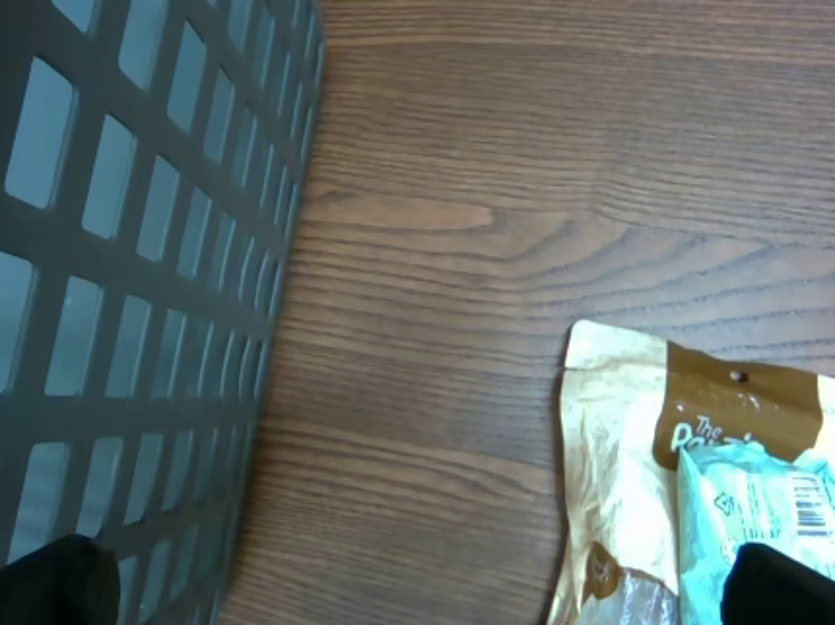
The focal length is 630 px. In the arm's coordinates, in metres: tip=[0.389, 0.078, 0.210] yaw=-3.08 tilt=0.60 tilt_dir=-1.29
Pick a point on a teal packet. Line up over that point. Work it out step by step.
Teal packet: at (758, 497)
Where the gripper would land: (467, 475)
Gap right in the image ≈ 0.116 m
Gap up in the image ≈ -0.003 m
Image right, in the arm's axes = (cos(yaw), sin(yaw)) = (cos(-3.08), sin(-3.08)) = (-0.998, -0.062)
Image up, in the arm's axes = (-sin(yaw), cos(yaw)) = (0.062, -0.998)
Move = gap right · image right + gap up · image up = 0.116 · (-0.998, -0.062) + (-0.003) · (0.062, -0.998) = (-0.116, -0.004) m
New position = tip + move = (0.389, 0.078) + (-0.116, -0.004) = (0.273, 0.074) m
Length of the move = √((-0.116)² + (-0.004)²) = 0.116 m
Lined up before the move (within 0.02 m)? 0.116 ≥ 0.02, so no
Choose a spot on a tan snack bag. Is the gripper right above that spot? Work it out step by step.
Tan snack bag: at (659, 398)
Where the gripper would land: (467, 475)
Gap right in the image ≈ 0.083 m
Gap up in the image ≈ 0.037 m
Image right, in the arm's axes = (cos(yaw), sin(yaw)) = (cos(-3.08), sin(-3.08)) = (-0.998, -0.062)
Image up, in the arm's axes = (-sin(yaw), cos(yaw)) = (0.062, -0.998)
Move = gap right · image right + gap up · image up = 0.083 · (-0.998, -0.062) + 0.037 · (0.062, -0.998) = (-0.081, -0.042) m
New position = tip + move = (0.389, 0.078) + (-0.081, -0.042) = (0.308, 0.036) m
Length of the move = √((-0.081)² + (-0.042)²) = 0.091 m
Lined up (within 0.02 m)? 0.091 ≥ 0.02, so no
